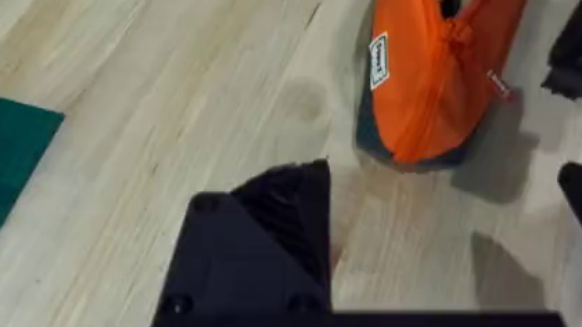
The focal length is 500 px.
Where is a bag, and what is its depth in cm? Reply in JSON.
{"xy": [441, 45], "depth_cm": 29.2}
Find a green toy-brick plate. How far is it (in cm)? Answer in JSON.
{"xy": [4, 132], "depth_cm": 37.1}
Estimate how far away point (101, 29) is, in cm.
41.5
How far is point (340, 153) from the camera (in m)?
0.36
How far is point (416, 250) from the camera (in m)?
0.34
